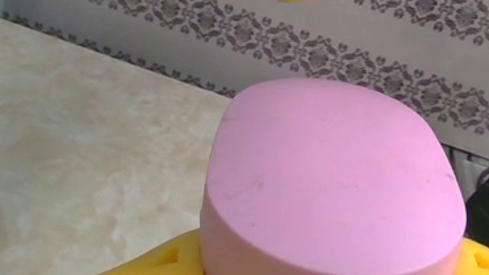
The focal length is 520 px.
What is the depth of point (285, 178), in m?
0.07
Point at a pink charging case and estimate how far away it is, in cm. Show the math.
Location: (334, 207)
Edge pixels: (201, 209), (457, 255)
Size in pixels = sqrt((457 - 201)**2 + (255 - 209)**2) = 260 px
Real size ~ 3.6 cm
Distance = focal length * real size / size in pixels = 520 * 3.6 / 260 = 7.2 cm
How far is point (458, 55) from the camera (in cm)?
73.9
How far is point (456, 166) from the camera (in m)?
0.75
